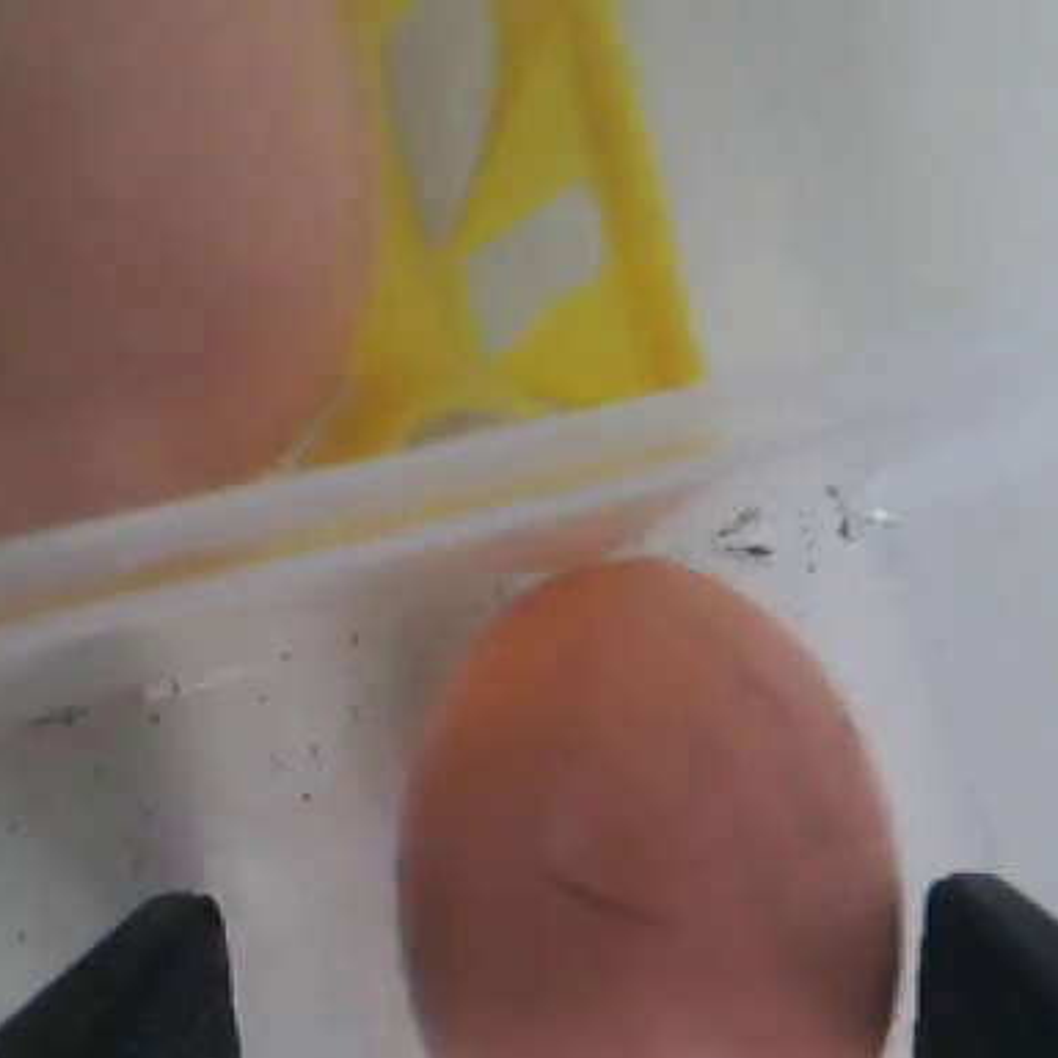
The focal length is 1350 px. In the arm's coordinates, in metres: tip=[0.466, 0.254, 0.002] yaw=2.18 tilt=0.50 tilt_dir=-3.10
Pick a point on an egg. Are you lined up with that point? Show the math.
Egg: pixel (646, 894)
Going straight down, the gripper lands at: (570, 989)
Error right in the image ≈ -0.002 m
Error up in the image ≈ 0.011 m
Image right, in the arm's axes = (cos(yaw), sin(yaw)) = (cos(2.18), sin(2.18)) = (-0.572, 0.820)
Image up, in the arm's axes = (-sin(yaw), cos(yaw)) = (-0.820, -0.572)
Move = error right × image right + error up × image up = -0.002 × (-0.572, 0.820) + 0.011 × (-0.820, -0.572) = (-0.008, -0.008) m
Goal = tip + move = (0.466, 0.254) + (-0.008, -0.008) = (0.458, 0.246) m
Length of the move = √((-0.008)² + (-0.008)²) = 0.011 m
Lined up (within 0.02 m)? 0.011 < 0.02, so yes
